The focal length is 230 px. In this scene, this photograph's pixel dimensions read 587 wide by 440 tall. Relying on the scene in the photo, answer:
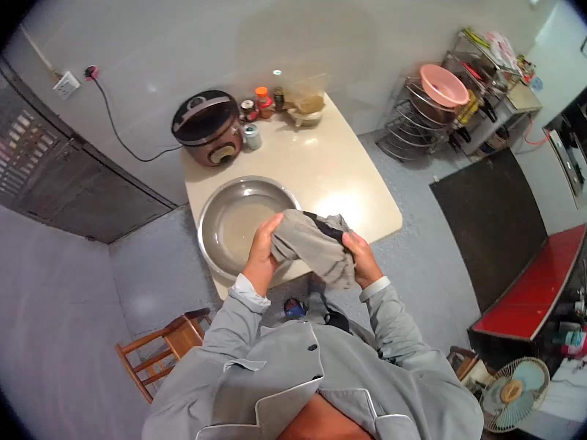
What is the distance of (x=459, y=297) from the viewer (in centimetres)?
130.7

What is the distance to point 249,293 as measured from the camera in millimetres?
422

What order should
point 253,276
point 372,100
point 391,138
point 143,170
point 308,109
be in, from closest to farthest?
point 253,276, point 308,109, point 143,170, point 372,100, point 391,138

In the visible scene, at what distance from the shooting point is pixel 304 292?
55.06 inches

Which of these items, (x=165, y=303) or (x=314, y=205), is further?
(x=165, y=303)

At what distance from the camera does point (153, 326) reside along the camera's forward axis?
134.1cm

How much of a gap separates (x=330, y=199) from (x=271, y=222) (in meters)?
0.549

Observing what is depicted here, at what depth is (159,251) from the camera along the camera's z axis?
1462mm

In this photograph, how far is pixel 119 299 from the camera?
4.336 feet

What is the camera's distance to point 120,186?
1.059m

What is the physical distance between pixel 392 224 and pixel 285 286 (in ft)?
3.001

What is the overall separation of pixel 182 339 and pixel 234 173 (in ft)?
3.127

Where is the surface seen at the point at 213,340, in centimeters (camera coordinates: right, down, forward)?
(-15.4, 22.8, 36.7)

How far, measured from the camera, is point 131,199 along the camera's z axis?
1.199 m

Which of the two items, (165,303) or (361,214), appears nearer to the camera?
(361,214)

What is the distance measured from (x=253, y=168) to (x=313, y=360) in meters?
0.782

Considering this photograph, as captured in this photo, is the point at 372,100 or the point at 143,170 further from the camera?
the point at 372,100

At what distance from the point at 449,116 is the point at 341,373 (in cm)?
157.9

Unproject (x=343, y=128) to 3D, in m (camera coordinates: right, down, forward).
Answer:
(0.222, -0.411, 0.939)

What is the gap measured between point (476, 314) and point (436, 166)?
50.29 inches

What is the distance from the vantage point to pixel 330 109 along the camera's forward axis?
3.095 ft

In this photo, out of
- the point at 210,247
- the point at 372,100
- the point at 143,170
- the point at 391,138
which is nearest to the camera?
the point at 210,247

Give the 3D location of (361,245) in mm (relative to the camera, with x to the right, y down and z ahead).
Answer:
(144, 55, 467)
